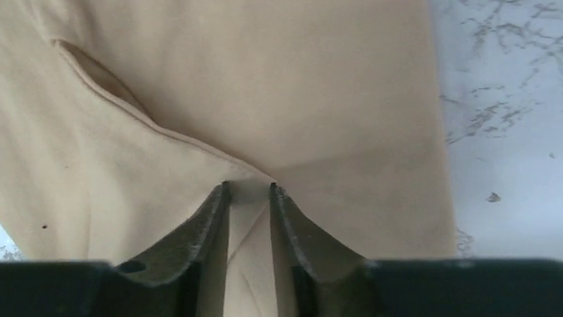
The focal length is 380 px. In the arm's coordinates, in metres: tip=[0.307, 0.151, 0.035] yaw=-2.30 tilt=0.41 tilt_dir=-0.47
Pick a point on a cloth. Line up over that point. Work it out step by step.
Cloth: at (143, 59)
Going straight down, the gripper lands at: (252, 181)
Offset right in the image: about -0.043 m
Offset up in the image: about 0.049 m
Image right, in the arm's axes = (cos(yaw), sin(yaw)) = (cos(-2.30), sin(-2.30)) = (-0.666, -0.746)
Image up, in the arm's axes = (-sin(yaw), cos(yaw)) = (0.746, -0.666)
Move = offset right * image right + offset up * image up = -0.043 * (-0.666, -0.746) + 0.049 * (0.746, -0.666) = (0.065, -0.001) m
Goal = tip + move = (0.307, 0.151) + (0.065, -0.001) = (0.372, 0.150) m
Length of the move = sqrt(0.065^2 + (-0.001)^2) = 0.065 m
Lined up before the move (within 0.02 m)? 0.065 >= 0.02, so no
